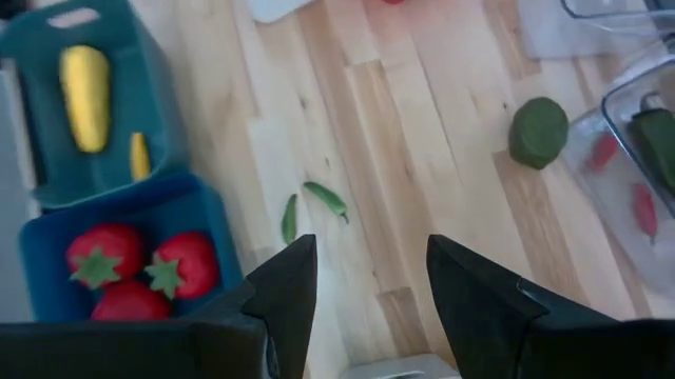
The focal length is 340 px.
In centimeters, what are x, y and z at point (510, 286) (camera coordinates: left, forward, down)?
(-3.5, 7.0, 1.9)

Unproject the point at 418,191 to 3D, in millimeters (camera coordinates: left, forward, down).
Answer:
(-87, 387, -3)

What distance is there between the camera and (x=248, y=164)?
0.397m

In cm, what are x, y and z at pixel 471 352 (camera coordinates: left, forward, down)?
(-3.0, 7.9, 3.7)

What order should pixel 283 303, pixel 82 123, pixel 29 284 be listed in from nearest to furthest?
pixel 283 303 → pixel 29 284 → pixel 82 123

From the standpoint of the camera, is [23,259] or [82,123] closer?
[23,259]

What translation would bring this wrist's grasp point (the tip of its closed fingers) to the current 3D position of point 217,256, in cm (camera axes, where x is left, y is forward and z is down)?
(12.5, 20.8, 4.0)

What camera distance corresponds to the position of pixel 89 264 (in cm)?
32.4

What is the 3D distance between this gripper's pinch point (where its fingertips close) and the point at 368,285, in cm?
28.0

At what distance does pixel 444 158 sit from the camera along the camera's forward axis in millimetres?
390

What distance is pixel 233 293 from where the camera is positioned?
0.227 feet

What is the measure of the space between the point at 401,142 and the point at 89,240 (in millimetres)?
336

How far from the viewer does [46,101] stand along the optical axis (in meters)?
0.371

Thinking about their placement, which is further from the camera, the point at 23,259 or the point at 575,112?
the point at 575,112

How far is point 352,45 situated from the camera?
0.409 meters

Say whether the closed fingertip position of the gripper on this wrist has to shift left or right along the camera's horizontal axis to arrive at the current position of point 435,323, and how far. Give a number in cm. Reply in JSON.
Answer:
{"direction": "right", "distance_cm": 9.2}

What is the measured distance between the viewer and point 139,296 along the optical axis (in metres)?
0.329

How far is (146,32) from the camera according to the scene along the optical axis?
1.167 ft

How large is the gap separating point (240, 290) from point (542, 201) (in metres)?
0.397

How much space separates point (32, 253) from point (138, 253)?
0.320ft

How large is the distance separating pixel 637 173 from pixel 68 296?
632mm

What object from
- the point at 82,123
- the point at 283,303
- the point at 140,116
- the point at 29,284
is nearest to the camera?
the point at 283,303

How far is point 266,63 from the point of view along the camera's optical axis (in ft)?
1.347

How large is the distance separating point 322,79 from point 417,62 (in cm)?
11.4

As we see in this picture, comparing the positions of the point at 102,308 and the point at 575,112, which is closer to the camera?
the point at 102,308

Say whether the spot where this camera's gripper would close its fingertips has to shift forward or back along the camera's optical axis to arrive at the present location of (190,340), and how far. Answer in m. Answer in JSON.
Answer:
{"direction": "back", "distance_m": 0.074}

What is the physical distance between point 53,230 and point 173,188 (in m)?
0.129
